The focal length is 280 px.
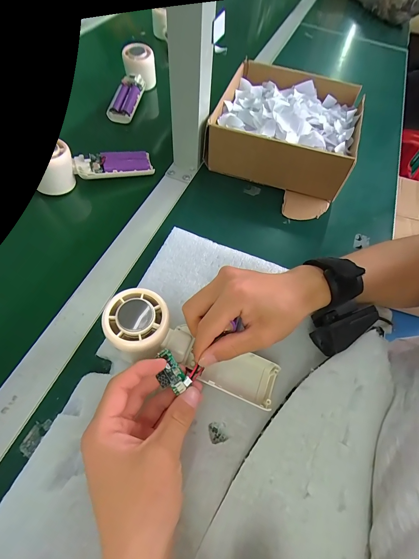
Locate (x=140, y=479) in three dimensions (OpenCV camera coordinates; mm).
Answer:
(-42, 121, 170)

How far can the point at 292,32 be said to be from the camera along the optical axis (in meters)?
0.829

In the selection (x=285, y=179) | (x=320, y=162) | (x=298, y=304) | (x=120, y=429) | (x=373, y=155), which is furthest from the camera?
(x=373, y=155)

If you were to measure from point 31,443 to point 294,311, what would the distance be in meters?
0.253

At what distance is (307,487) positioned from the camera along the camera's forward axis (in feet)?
0.715

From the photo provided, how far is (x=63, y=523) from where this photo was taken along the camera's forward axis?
0.207 metres

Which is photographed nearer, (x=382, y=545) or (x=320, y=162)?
(x=382, y=545)

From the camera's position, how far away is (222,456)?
0.240 meters

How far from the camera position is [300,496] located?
216 mm

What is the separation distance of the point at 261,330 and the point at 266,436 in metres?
0.090

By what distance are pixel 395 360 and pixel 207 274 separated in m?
0.238

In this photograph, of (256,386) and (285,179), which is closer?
(256,386)

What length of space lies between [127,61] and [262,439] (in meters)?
0.625

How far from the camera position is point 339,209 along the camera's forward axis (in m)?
0.407

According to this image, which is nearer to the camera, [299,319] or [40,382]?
[299,319]

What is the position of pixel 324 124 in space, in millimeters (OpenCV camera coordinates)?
(173, -233, 420)

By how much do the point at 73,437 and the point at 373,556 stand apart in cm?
24.7

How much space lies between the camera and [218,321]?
228mm

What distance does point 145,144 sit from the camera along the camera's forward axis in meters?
0.518

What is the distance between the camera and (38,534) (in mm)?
204

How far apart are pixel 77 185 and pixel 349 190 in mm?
408

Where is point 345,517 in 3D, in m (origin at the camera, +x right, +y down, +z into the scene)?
(0.103, 0.182, 0.213)

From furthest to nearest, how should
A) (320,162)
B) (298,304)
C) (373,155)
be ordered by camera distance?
1. (373,155)
2. (320,162)
3. (298,304)
